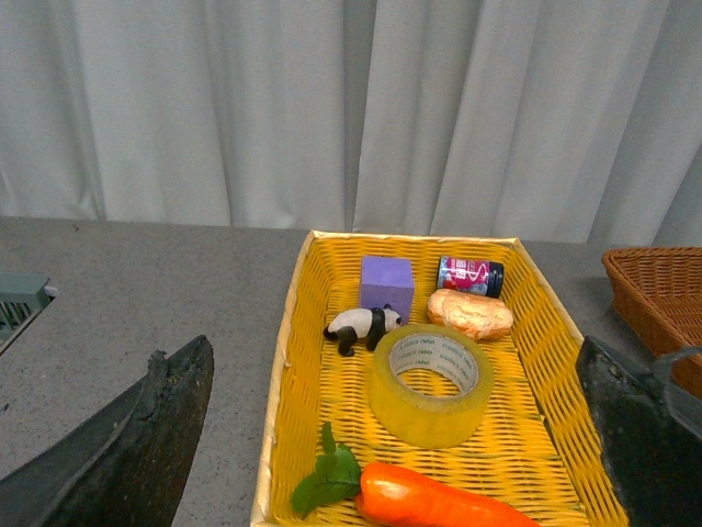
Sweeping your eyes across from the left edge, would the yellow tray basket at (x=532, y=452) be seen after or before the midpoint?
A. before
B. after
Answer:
B
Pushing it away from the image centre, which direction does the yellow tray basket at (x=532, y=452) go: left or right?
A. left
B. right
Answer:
B
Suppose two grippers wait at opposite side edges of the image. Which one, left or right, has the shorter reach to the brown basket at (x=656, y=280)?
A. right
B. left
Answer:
A
